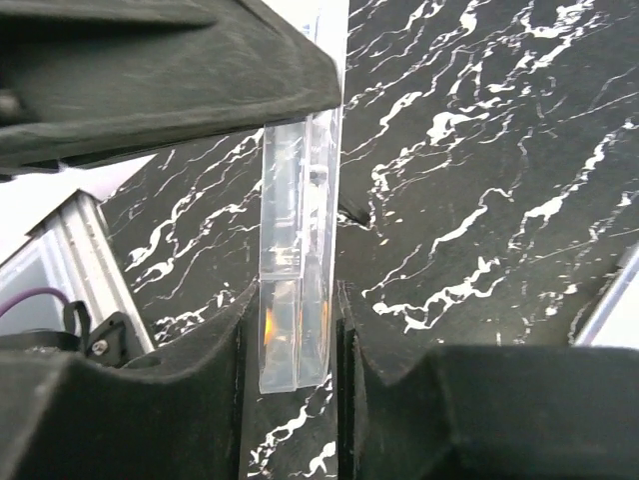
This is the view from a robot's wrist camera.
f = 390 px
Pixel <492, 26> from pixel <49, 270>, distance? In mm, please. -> 593 mm
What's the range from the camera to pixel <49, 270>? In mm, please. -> 493 mm
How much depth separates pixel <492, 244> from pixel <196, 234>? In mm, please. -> 113 mm
